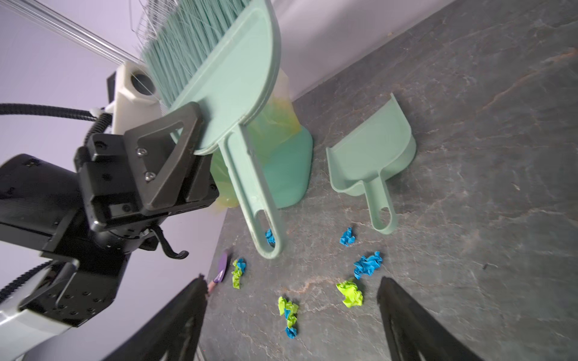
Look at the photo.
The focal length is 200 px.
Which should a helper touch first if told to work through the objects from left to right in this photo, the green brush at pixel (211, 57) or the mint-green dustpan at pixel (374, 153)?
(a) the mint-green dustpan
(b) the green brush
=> b
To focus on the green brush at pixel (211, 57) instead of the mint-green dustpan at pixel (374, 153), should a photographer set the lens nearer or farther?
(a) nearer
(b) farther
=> a
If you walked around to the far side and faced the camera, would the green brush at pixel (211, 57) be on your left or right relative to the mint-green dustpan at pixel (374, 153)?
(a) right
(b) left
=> a
